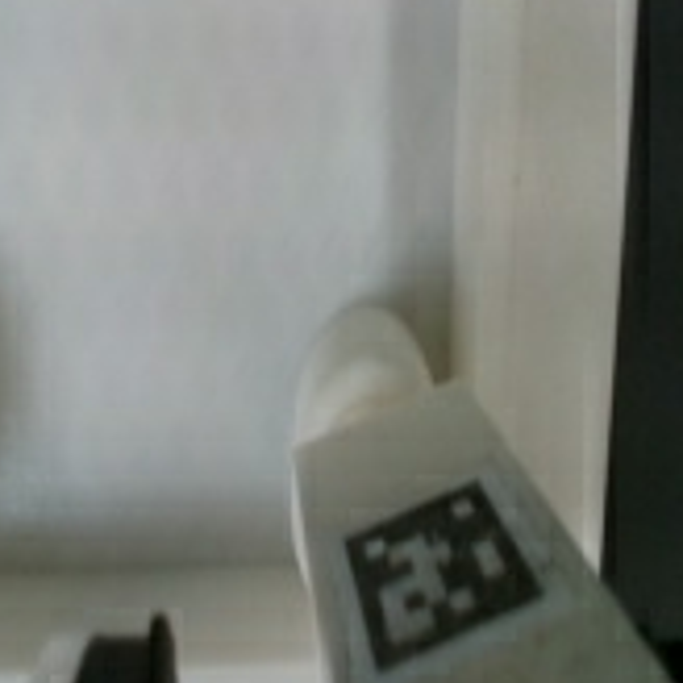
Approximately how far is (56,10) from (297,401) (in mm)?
68

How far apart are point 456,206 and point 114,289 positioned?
0.248 ft

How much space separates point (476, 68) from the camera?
0.414 feet

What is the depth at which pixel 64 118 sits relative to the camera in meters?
0.14

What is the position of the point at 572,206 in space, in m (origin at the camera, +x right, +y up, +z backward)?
(0.043, 0.014, -0.121)

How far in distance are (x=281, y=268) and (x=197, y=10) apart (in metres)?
0.04

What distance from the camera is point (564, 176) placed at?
0.12 m

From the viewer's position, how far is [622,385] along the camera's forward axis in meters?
0.15

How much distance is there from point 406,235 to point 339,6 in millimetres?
31

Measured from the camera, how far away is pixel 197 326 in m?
0.15

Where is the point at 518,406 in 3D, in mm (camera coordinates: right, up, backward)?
(34, -7, -126)

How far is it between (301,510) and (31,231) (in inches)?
3.11

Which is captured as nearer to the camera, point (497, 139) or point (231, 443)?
point (497, 139)

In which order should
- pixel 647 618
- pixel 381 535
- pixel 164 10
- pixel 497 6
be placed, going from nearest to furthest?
pixel 381 535 < pixel 497 6 < pixel 164 10 < pixel 647 618

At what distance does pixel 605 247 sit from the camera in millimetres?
122

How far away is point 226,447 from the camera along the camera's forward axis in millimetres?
151

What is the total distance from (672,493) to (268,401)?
9.8cm

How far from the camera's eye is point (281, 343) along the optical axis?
0.15 metres

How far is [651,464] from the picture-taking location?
15.8 cm

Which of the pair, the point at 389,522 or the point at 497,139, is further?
the point at 497,139

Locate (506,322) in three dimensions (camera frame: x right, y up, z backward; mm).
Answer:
(31, 2, -123)

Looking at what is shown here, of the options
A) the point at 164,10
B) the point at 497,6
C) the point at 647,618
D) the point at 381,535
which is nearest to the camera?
the point at 381,535
